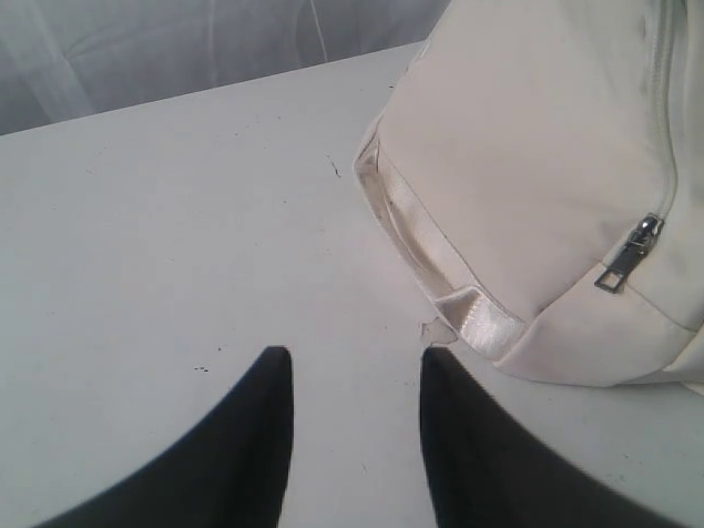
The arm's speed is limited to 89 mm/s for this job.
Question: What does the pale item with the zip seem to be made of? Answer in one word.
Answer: Fabric

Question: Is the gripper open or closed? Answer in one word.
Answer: Open

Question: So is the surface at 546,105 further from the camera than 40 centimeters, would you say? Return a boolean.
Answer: False

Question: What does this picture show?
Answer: A pale fabric item with a zip lies on a light, marked surface, with two dark gripper fingers at the bottom of the view.

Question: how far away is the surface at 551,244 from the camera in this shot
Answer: 27.2 centimeters.

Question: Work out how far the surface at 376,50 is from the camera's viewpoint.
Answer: 74.3 centimeters.

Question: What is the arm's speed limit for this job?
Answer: The arm's speed limit is 89 mm/s.

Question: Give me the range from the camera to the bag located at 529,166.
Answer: 28.6 centimeters.

